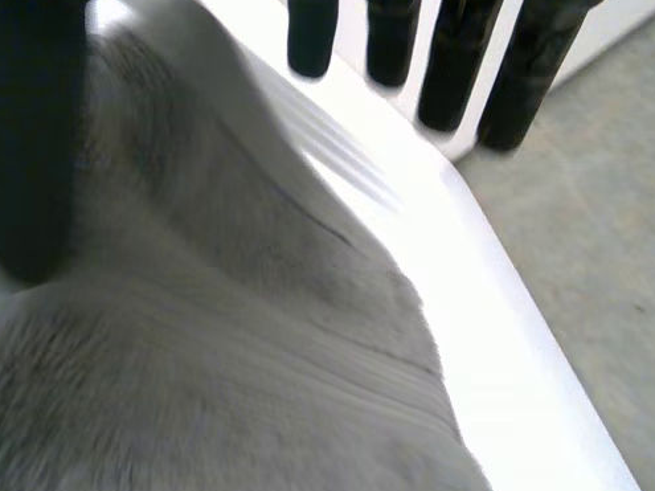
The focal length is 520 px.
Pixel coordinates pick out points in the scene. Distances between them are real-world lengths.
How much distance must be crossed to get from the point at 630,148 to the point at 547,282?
8.20 inches

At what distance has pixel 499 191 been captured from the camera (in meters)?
0.82

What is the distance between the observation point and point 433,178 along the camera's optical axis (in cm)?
68.8

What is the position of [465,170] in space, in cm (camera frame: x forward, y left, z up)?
(87.6, -22.7, 12.5)

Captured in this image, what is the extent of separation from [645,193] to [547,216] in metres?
0.12

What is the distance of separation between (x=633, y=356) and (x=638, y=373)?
0.79 inches

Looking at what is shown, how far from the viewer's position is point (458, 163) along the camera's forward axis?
0.88m

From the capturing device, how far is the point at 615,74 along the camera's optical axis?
0.77 m

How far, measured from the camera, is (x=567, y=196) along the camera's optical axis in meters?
0.74

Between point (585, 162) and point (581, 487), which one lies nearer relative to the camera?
point (581, 487)

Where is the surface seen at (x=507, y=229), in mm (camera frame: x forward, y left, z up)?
(783, -264, 23)

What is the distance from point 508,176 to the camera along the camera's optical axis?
82.1 cm

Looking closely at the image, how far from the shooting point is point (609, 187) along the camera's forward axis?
0.71 m

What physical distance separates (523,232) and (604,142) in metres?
0.16

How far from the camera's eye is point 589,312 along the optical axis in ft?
2.17

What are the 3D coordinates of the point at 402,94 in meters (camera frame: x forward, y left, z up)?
(0.759, -0.108, 0.218)

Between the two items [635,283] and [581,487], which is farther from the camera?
[635,283]

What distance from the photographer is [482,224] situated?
0.77 m

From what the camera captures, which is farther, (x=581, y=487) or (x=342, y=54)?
(x=342, y=54)

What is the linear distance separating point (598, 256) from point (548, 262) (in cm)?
6.2

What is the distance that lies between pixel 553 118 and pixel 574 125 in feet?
0.12
